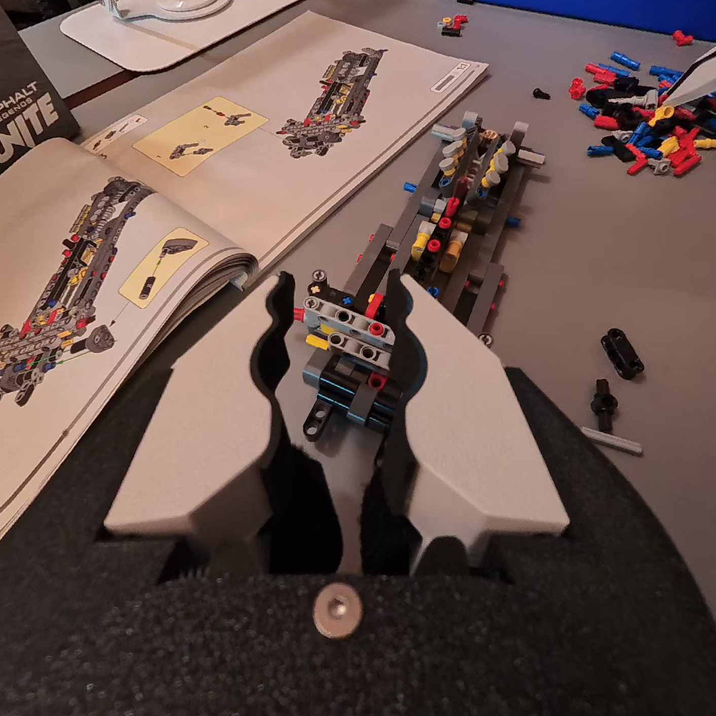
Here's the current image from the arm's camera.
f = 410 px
Query: How far is the open instruction booklet seen at (226, 155) from where the picture was taken (cm)? Say it as you would aloud.
Result: Twenty-seven centimetres.
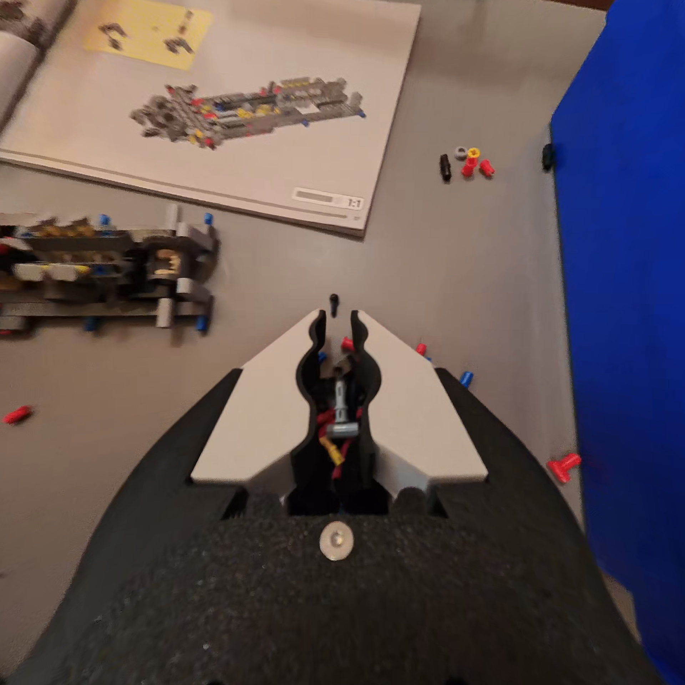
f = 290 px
Query: How far is the small black pin seen at (333, 304) from where the picture was taken (cm)? Say it as you would aloud.
Result: Seventeen centimetres.
